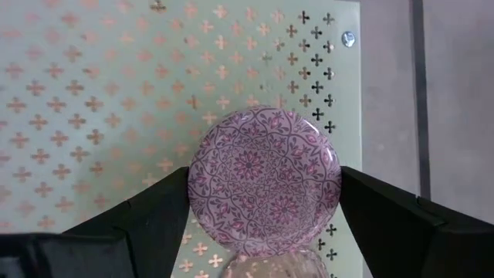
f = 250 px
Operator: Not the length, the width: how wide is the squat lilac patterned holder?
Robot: 5.9 cm.
